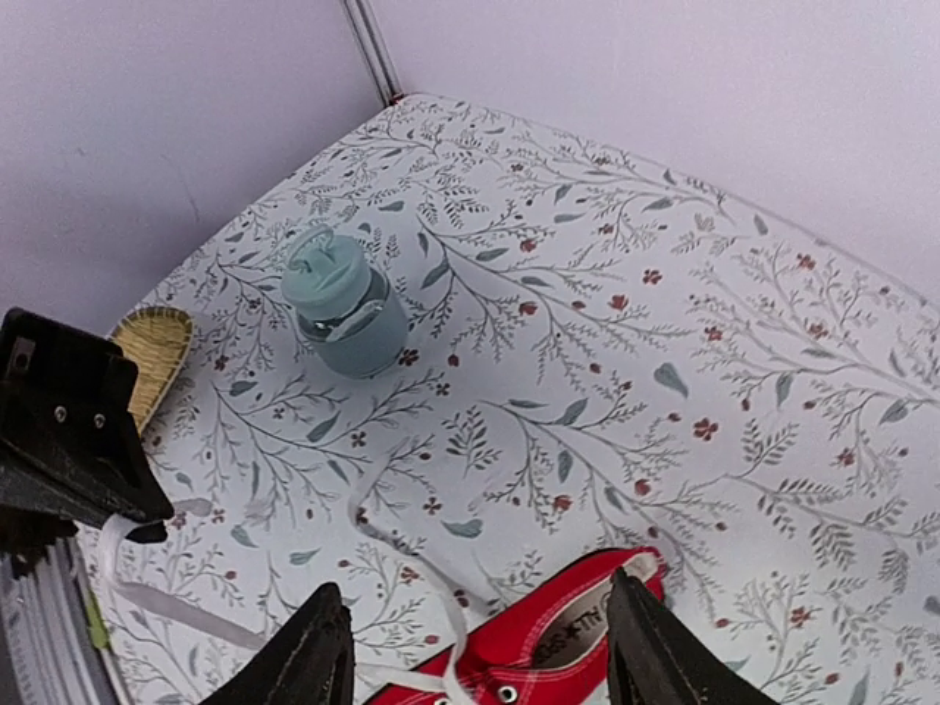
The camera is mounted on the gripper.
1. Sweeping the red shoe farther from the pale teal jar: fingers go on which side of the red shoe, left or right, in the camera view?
Left.
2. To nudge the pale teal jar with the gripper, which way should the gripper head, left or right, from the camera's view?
Left.
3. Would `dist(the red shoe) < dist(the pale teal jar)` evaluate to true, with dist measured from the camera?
Yes.
